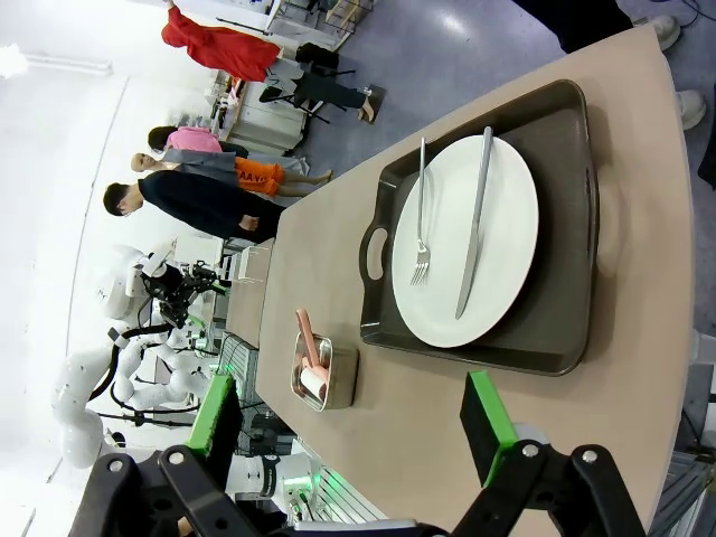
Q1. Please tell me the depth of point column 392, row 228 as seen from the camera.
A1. That's 64.2 centimeters.

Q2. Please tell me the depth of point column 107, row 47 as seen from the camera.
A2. That's 356.9 centimeters.

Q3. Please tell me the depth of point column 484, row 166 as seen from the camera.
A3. That's 43.9 centimeters.

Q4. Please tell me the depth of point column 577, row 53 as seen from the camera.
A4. That's 35.8 centimeters.

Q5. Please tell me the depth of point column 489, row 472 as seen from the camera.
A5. That's 11.2 centimeters.

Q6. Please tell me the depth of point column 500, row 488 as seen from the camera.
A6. That's 9.0 centimeters.

